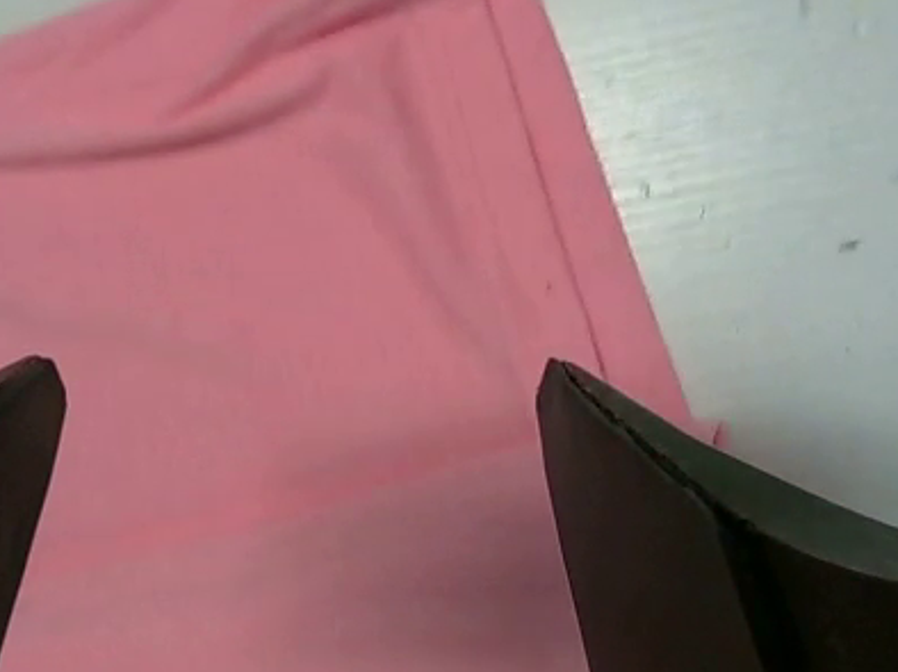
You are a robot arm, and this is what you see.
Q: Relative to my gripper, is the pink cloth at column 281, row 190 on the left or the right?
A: Going by the photo, left.
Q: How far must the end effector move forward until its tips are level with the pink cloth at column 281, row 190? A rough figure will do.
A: Something like 12 centimeters.
